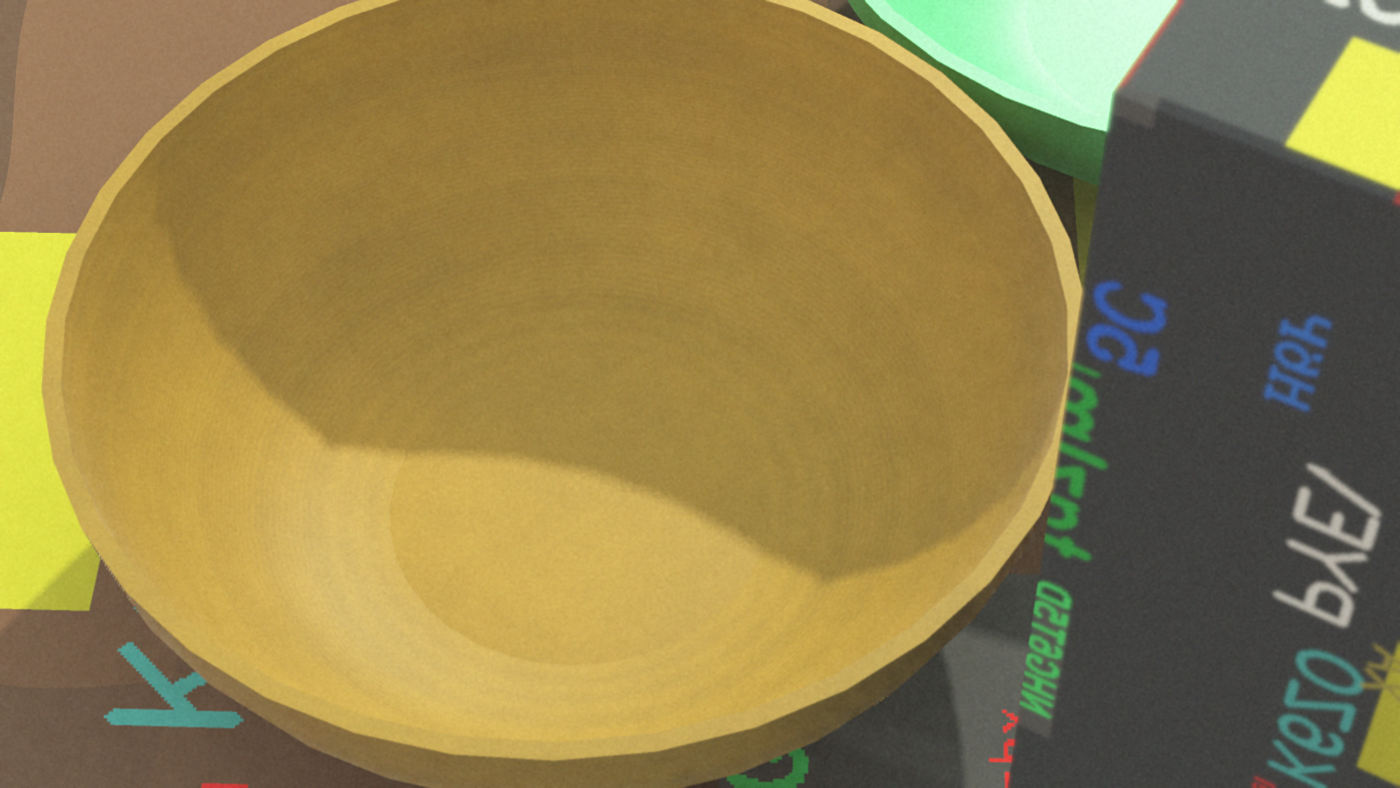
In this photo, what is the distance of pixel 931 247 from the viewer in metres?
0.474

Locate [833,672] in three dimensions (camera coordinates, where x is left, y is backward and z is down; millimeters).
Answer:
(-21, -435, 44)

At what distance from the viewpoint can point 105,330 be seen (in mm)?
448

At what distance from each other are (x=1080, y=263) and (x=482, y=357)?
11.3 cm

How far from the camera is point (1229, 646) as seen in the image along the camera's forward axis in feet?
0.922

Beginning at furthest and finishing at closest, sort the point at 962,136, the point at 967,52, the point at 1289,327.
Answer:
1. the point at 967,52
2. the point at 962,136
3. the point at 1289,327

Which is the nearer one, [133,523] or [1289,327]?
[1289,327]

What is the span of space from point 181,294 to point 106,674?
6.5 cm

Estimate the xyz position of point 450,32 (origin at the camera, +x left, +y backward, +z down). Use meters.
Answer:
(0.044, -0.486, -0.064)

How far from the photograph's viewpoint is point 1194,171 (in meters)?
0.236

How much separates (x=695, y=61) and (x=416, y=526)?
0.319ft

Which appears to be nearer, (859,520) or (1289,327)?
(1289,327)

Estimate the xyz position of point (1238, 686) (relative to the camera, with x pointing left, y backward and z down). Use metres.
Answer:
(-0.056, -0.285, 0.030)

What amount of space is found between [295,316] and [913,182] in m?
0.111

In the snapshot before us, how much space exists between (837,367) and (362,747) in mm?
131

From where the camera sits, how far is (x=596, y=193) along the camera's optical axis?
50.0 centimetres

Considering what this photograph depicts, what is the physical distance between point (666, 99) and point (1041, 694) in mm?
213

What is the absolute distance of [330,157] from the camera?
48.6cm

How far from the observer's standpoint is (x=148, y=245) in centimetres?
46.0

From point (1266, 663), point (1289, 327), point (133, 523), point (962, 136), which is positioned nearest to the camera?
point (1289, 327)

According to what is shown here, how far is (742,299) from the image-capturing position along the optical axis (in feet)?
1.621

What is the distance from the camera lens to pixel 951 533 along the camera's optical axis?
44.6cm
